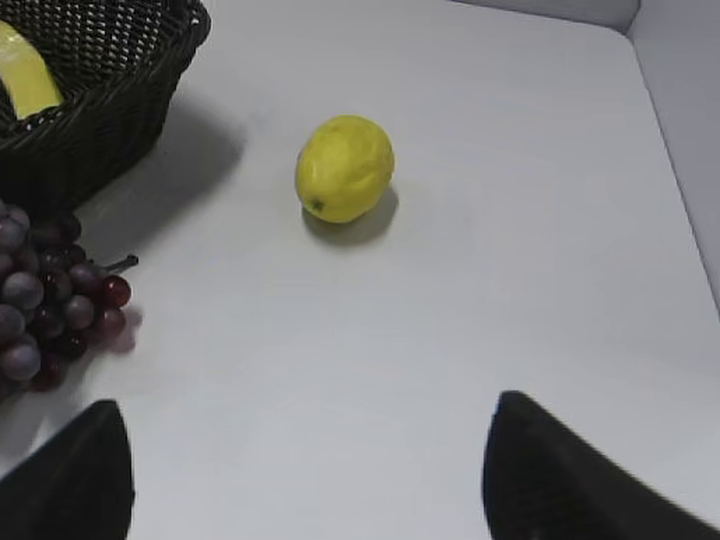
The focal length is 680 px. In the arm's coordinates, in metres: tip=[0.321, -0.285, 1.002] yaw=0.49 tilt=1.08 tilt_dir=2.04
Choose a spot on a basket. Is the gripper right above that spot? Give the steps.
Basket: at (137, 87)
Going straight down, the gripper lands: below the image
Gap right in the image ~ -0.087 m
Gap up in the image ~ 0.279 m
Image right, in the arm's axes = (cos(yaw), sin(yaw)) = (cos(0.49), sin(0.49)) = (0.882, 0.471)
Image up, in the arm's axes = (-sin(yaw), cos(yaw)) = (-0.471, 0.882)
Move = gap right * image right + gap up * image up = -0.087 * (0.882, 0.471) + 0.279 * (-0.471, 0.882) = (-0.208, 0.205) m
Target = tip + move = (0.321, -0.285) + (-0.208, 0.205) = (0.113, -0.080) m
Length of the move = sqrt((-0.208)**2 + 0.205**2) = 0.292 m
Lined up (within 0.02 m)? 0.292 >= 0.02, so no
